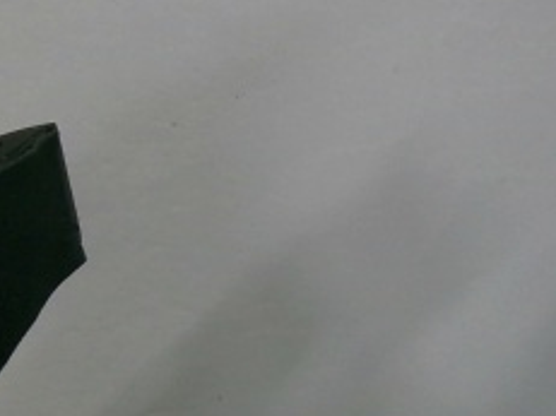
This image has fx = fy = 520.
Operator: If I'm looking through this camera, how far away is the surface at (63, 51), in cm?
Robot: Roughly 18.8 cm.
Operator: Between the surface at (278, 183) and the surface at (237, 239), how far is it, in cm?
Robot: Roughly 2.2 cm.
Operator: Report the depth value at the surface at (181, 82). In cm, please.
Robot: Roughly 18.2 cm.
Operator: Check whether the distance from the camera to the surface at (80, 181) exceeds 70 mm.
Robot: Yes.
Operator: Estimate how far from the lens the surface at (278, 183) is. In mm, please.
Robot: Roughly 166 mm.
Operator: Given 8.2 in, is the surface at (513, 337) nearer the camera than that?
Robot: Yes.
